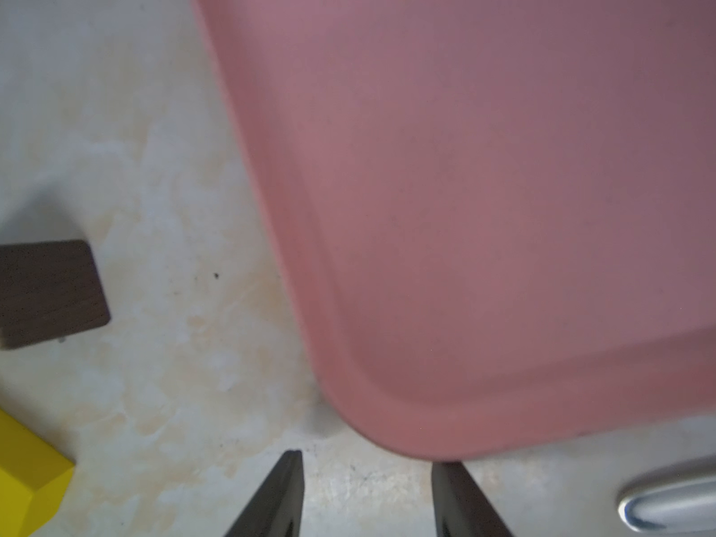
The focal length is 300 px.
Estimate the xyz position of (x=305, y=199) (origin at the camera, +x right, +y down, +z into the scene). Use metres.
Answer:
(-0.016, -0.020, 0.096)

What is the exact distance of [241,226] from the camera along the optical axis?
10.2 centimetres

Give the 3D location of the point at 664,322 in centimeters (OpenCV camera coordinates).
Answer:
(8.4, 1.4, 7.8)

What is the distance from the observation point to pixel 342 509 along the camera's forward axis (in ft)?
0.348

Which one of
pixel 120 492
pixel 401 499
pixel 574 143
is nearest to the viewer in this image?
pixel 574 143

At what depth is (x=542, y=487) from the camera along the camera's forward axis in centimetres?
9.1

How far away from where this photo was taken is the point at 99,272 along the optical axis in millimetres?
115

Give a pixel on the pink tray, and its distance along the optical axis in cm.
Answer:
(505,232), 8.5 cm

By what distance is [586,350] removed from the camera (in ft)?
0.271

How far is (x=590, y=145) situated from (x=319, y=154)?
2.93 inches

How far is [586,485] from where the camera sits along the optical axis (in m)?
0.088

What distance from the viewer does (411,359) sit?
94 mm

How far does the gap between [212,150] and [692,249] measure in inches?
5.53

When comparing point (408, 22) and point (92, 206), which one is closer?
point (408, 22)

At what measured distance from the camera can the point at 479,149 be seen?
0.277ft

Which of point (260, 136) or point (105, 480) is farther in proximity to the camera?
point (105, 480)

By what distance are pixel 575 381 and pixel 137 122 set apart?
0.157 meters

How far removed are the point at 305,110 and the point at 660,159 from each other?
0.097 metres
